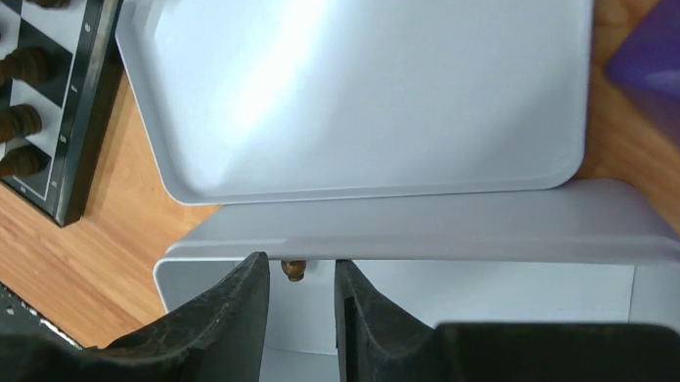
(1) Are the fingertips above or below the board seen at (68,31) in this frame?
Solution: below
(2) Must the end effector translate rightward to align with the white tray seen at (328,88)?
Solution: yes
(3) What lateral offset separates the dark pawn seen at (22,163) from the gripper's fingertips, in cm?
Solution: 15.6 cm left
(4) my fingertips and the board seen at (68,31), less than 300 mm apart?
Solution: yes
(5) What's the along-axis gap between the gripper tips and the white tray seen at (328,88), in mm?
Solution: 74 mm
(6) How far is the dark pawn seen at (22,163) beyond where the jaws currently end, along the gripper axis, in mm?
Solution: 85 mm
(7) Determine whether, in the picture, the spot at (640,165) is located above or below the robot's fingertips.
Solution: above
